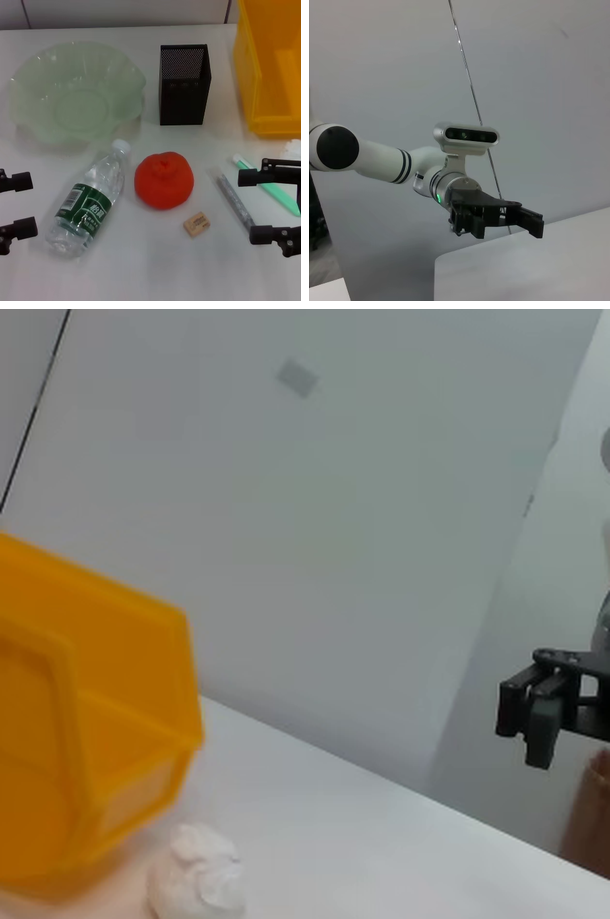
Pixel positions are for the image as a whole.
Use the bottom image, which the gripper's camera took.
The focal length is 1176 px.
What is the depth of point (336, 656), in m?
0.912
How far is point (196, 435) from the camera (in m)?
0.930
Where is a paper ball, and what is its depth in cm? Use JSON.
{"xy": [196, 879], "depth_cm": 54.4}
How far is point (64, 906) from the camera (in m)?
0.526
